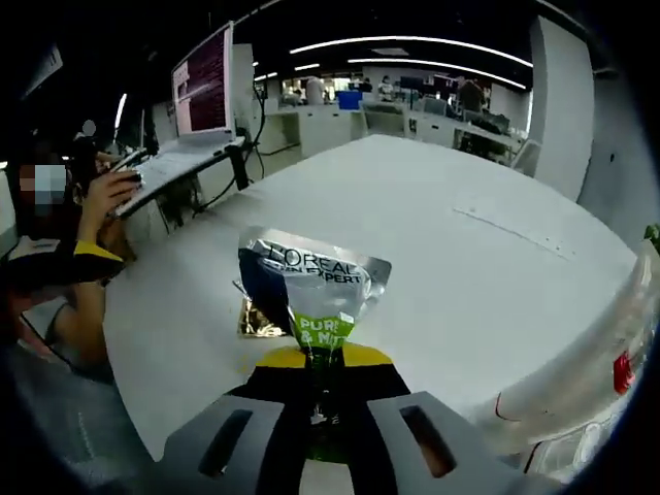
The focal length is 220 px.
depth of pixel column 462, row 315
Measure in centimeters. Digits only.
20.2
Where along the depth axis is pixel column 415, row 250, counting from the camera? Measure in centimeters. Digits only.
29.1
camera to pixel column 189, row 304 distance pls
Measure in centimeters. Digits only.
23.6
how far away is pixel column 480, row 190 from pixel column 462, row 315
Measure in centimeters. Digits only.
40.8
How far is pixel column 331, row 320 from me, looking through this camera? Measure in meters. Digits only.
0.102
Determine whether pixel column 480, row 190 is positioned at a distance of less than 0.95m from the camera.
yes
